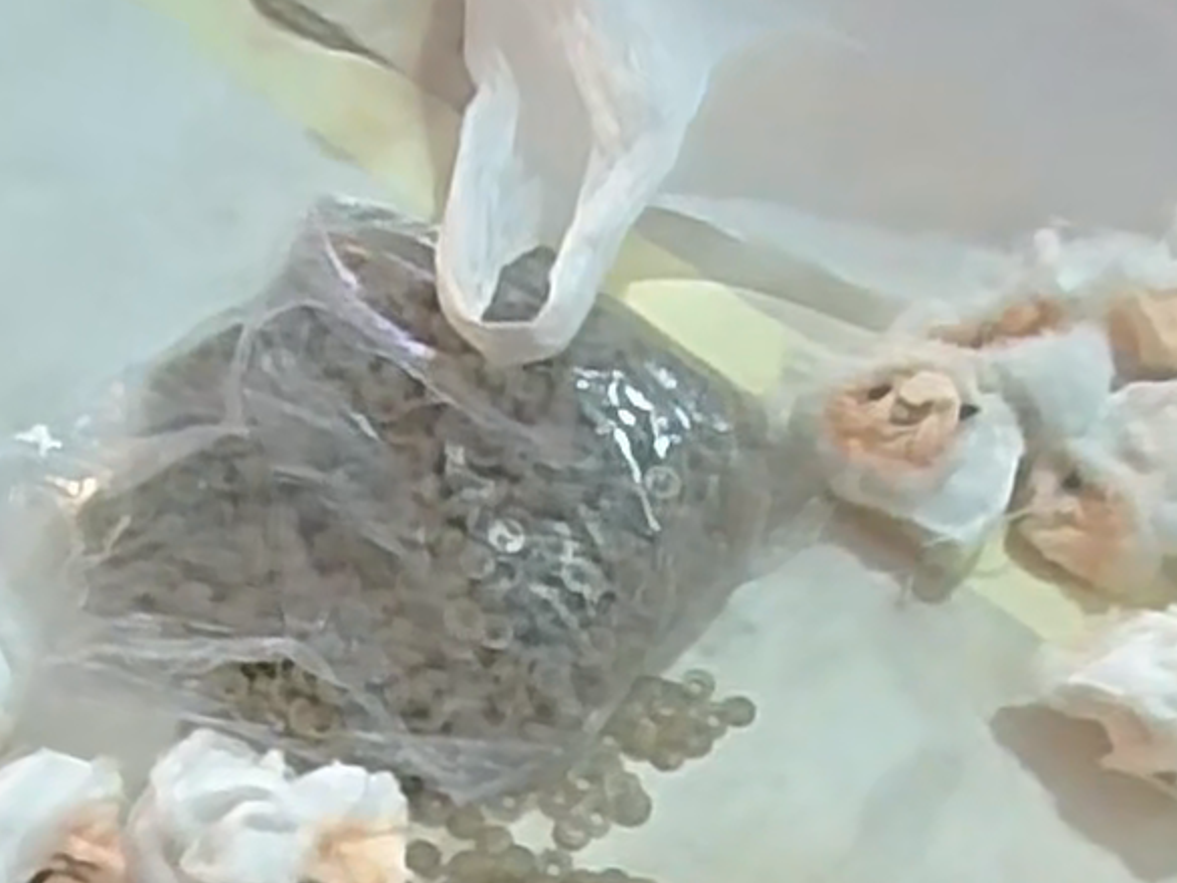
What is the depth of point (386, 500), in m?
0.376
